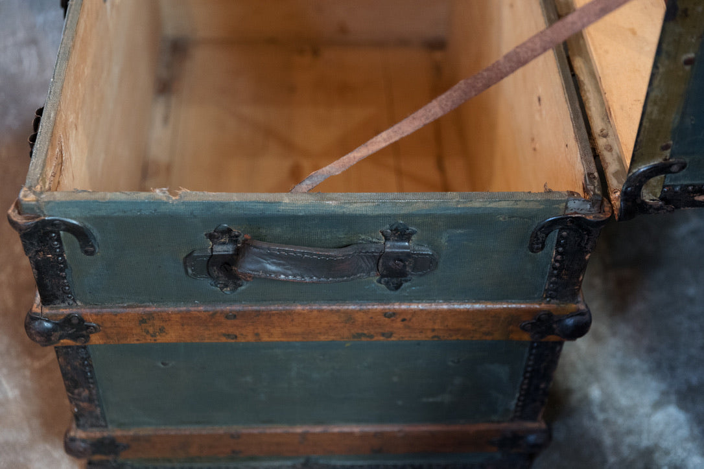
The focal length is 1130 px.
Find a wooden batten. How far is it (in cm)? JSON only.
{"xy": [309, 323], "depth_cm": 106.4}
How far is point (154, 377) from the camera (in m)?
1.119
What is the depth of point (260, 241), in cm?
97.6
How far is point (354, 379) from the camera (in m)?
1.137
